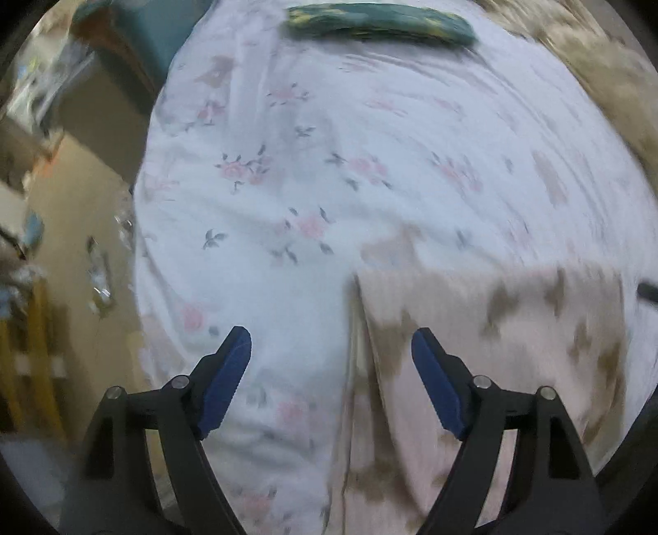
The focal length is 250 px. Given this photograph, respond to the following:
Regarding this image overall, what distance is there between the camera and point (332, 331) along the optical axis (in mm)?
180

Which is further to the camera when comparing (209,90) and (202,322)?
(209,90)

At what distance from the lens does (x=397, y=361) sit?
6.62 inches

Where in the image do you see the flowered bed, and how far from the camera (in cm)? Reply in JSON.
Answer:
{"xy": [329, 164], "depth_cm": 22.0}

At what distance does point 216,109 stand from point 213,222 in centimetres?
15.6

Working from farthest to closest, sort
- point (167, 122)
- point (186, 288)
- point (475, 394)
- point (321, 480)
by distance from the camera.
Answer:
point (167, 122) > point (186, 288) > point (321, 480) > point (475, 394)

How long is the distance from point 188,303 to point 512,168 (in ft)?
1.177

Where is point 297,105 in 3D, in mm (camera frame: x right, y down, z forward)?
(-36, -179, 242)

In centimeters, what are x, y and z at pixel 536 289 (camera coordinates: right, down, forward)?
(19.6, 2.4, 18.1)

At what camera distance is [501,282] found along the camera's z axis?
18.5cm

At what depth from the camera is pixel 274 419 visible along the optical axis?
154mm

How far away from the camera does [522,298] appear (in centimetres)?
18.1

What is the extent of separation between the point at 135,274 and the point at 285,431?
0.657ft

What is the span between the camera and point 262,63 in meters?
0.259

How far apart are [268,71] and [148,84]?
175 mm

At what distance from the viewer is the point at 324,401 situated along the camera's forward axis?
0.163m

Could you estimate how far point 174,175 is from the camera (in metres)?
0.222

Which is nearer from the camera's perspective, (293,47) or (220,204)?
(220,204)
